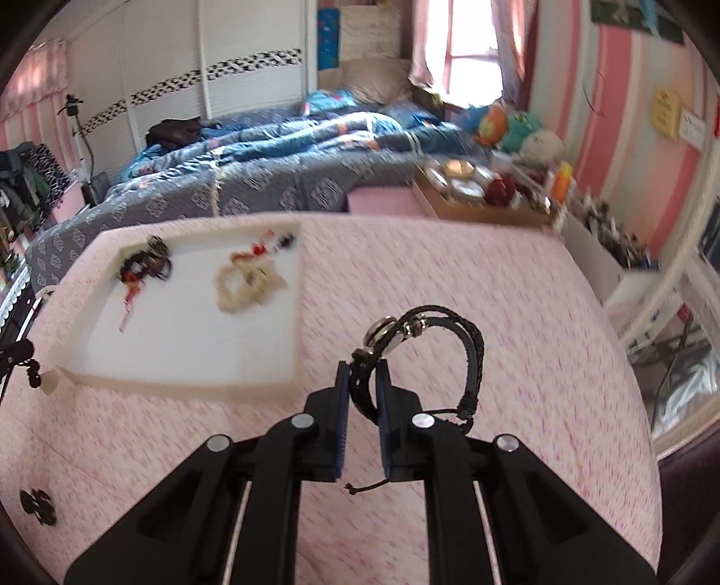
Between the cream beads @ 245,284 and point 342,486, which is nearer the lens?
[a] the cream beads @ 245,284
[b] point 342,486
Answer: b
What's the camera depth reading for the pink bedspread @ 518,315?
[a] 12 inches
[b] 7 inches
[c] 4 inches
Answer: a
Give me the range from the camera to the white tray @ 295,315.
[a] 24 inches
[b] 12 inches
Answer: b
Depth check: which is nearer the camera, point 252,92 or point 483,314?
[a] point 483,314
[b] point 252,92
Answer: a
